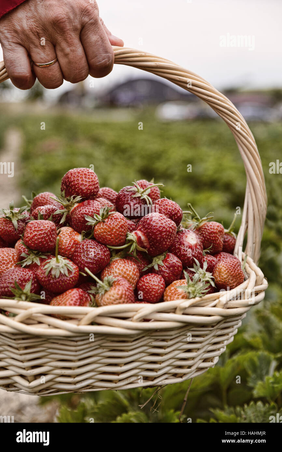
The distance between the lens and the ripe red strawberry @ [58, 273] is 47 cm.
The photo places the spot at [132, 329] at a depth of 43 cm.
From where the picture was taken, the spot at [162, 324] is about 44 cm away.
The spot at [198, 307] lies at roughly 46 cm from the camera.
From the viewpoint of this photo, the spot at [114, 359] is 45 cm away.
